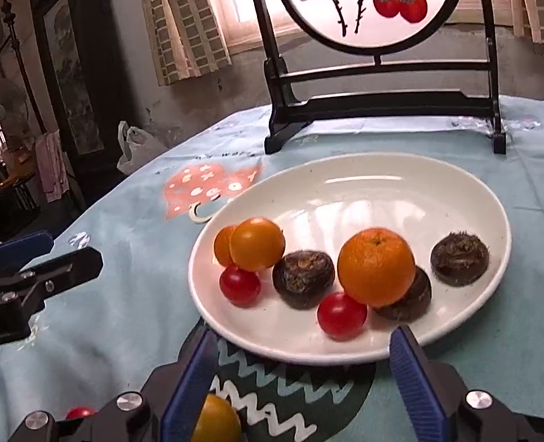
<question>how far away is the spot at pixel <247, 58> from the camera in this shot
[cm] Answer in JSON.</question>
<answer>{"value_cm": 124.0}</answer>
<question>Is the spot at pixel <177, 384> nearer the camera than the spot at pixel <402, 203>, or is it the reverse? Answer in JSON.</question>
<answer>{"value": "spot at pixel <177, 384>"}</answer>
<question>Please determine whether the spot at pixel <168, 323> is closer to the camera than the spot at pixel <36, 82>. Answer in JSON.</question>
<answer>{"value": true}</answer>
<question>What's the camera depth reading for the spot at pixel <104, 221> (cm)? Answer in JSON.</question>
<answer>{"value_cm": 47.5}</answer>
<question>What's the range from the camera to the spot at pixel <348, 424> (cm)? Answer in JSON.</question>
<answer>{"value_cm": 16.2}</answer>
